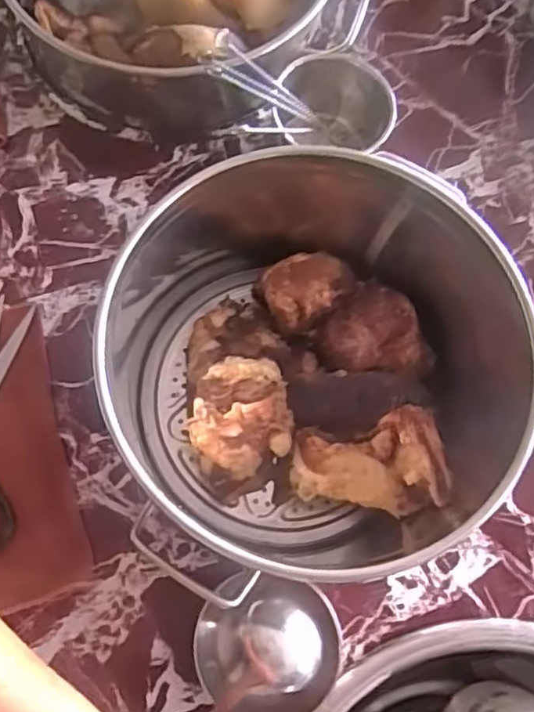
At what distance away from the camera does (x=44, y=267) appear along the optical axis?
1.980ft

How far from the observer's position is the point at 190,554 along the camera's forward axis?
547 millimetres

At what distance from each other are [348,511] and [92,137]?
49.6 centimetres

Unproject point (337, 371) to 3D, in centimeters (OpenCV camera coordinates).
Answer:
(7.3, 1.6, 66.7)

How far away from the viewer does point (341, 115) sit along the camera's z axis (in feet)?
2.294

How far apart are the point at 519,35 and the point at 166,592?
2.385ft

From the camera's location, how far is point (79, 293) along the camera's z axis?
60.1cm

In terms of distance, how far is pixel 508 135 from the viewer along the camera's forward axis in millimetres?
702

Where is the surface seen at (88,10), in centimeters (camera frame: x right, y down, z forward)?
(-18.5, -35.6, 61.9)

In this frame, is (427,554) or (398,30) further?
(398,30)

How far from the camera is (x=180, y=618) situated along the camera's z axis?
1.753 feet

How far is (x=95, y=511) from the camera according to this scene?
552 mm

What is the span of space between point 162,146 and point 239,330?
0.216 meters

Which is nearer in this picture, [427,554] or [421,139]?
[427,554]

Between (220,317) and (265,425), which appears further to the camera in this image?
(220,317)

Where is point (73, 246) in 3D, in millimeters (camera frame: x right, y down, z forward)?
(-197, -111, 614)

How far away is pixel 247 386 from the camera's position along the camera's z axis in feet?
2.014

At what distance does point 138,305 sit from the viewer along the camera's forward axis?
0.724m

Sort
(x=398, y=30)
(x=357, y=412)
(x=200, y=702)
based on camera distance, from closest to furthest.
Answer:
(x=200, y=702) → (x=357, y=412) → (x=398, y=30)

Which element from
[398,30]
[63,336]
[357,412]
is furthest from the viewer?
[398,30]

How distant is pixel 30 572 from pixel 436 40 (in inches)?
28.14

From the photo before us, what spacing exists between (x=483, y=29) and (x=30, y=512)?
2.384 ft

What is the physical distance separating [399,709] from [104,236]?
22.45 inches
